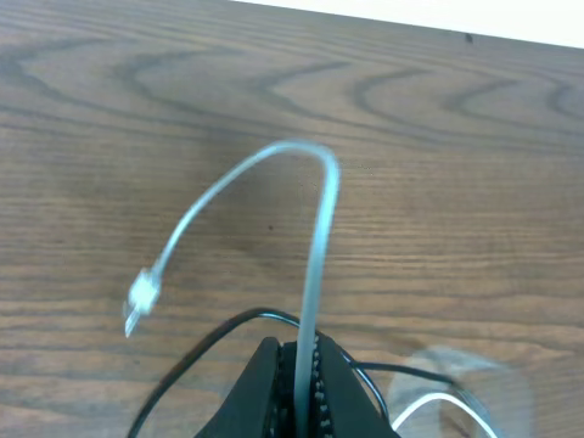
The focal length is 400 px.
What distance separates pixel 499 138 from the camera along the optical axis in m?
0.394

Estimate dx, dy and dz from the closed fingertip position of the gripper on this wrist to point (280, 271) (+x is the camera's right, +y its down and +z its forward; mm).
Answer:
(-9, 5, 196)

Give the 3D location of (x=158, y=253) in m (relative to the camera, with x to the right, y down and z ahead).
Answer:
(-0.093, 0.024, 0.276)

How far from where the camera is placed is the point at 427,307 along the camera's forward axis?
308 millimetres

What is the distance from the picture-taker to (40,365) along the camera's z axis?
23.7 centimetres

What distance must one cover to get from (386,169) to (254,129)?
0.119m

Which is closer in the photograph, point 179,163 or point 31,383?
point 31,383

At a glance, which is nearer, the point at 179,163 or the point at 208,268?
the point at 208,268

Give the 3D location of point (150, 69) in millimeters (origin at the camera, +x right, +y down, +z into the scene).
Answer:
(-118, -124, 330)

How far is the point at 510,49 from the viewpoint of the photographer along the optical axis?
1.479ft

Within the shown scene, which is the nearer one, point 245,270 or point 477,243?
point 245,270

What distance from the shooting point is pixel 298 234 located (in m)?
0.306

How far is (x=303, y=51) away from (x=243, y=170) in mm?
144

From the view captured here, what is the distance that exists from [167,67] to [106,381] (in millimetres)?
246

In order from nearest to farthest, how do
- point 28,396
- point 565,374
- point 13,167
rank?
point 28,396, point 13,167, point 565,374

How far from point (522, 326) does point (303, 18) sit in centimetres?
34.6

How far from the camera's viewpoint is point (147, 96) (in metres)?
0.320

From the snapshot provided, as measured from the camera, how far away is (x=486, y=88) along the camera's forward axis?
0.417m

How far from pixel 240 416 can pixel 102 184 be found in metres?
0.264

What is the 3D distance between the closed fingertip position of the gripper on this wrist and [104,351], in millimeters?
198

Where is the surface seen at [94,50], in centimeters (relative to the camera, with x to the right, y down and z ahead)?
(-16.2, -13.8, 32.4)

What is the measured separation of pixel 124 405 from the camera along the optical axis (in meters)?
0.239

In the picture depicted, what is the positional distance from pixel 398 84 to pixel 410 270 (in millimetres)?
189

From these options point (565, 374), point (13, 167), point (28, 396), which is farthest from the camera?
point (565, 374)

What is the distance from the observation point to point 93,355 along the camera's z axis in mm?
245

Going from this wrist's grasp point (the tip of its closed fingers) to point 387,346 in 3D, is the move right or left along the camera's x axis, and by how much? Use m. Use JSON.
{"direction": "right", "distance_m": 0.070}

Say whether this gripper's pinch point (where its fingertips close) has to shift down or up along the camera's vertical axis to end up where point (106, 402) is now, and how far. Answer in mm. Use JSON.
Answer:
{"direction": "down", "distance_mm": 76}
